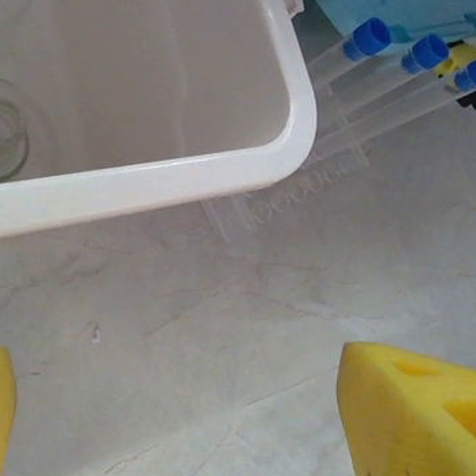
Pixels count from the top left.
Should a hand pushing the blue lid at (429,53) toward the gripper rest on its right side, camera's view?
yes
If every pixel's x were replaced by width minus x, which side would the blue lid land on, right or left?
left
